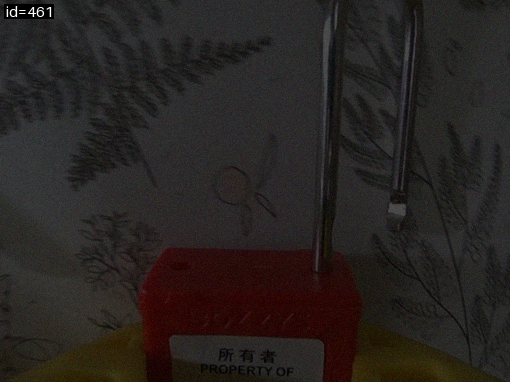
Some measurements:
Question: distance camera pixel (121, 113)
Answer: 8.2 cm.

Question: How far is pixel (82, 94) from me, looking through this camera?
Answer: 8.0 cm.

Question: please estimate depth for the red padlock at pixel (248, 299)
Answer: 7.0 cm.

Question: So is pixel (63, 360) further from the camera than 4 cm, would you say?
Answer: Yes.

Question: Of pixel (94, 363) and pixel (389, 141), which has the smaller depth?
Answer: Pixel (94, 363).

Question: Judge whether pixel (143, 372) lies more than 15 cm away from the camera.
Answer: No.

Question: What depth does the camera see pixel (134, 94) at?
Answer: 8.2 cm.

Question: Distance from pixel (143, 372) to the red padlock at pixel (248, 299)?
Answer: 2.3 cm.

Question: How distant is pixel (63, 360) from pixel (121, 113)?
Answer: 4.7 cm.

